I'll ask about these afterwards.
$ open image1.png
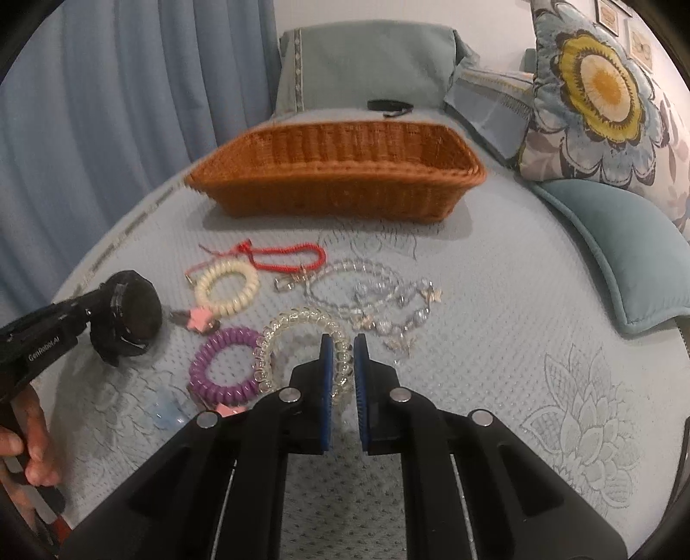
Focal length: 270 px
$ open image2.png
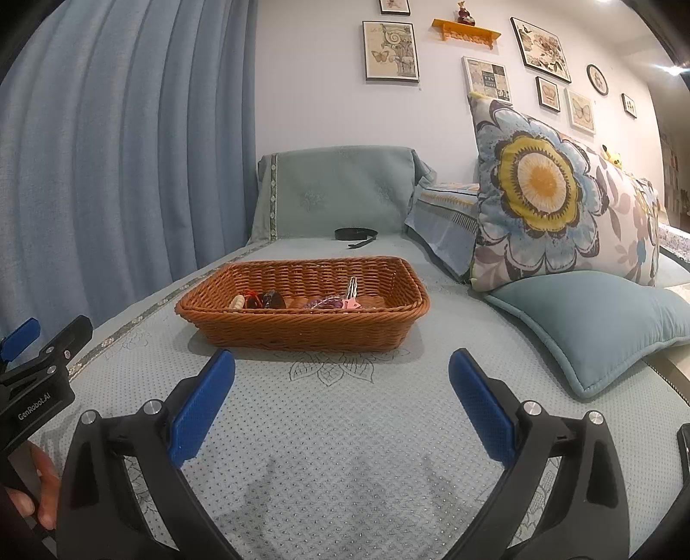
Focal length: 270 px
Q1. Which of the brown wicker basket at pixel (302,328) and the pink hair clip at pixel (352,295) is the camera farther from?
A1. The pink hair clip.

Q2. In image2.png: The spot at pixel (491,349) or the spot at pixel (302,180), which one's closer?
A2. The spot at pixel (491,349).

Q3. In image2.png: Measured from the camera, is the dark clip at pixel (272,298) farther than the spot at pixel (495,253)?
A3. No.

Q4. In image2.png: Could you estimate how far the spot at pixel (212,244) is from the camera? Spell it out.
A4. Ninety-five centimetres.

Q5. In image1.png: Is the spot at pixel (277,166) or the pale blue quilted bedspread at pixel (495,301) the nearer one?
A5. The pale blue quilted bedspread at pixel (495,301).

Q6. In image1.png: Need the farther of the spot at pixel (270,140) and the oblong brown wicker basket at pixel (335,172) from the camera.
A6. The spot at pixel (270,140).

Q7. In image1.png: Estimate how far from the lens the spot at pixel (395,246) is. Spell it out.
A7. Twenty-two centimetres.

